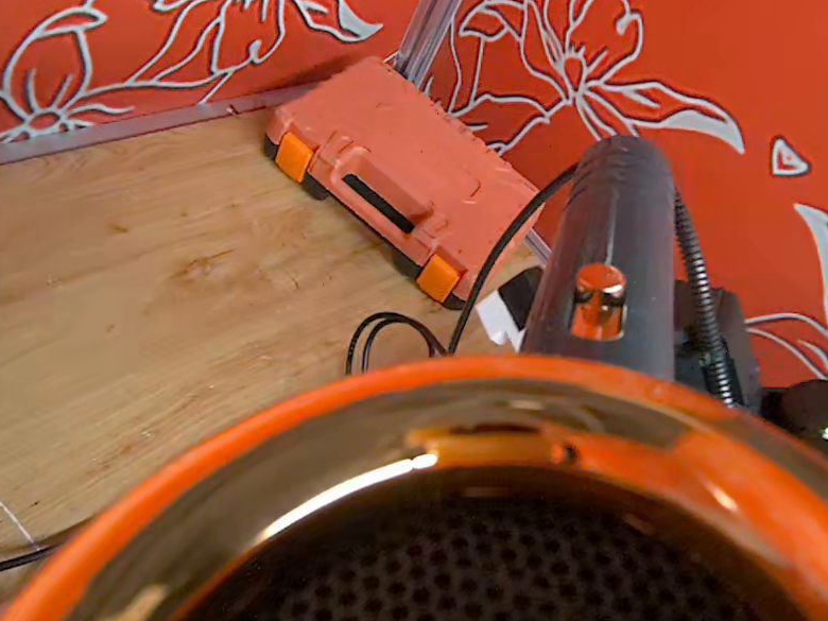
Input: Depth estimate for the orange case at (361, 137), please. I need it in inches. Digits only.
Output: 29.4
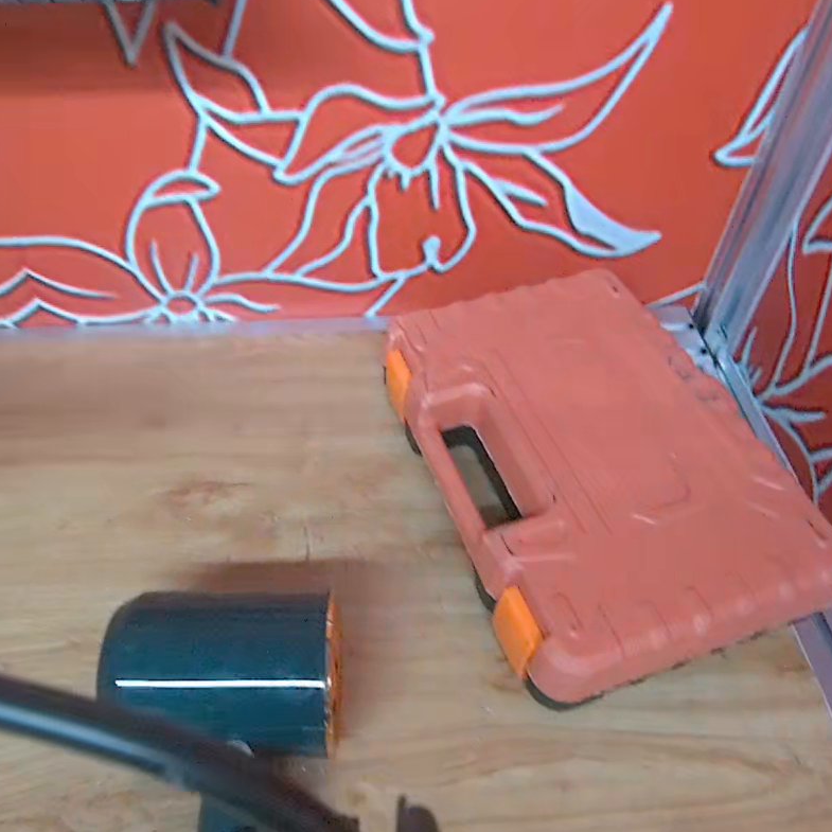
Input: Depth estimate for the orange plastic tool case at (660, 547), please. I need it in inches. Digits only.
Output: 15.3
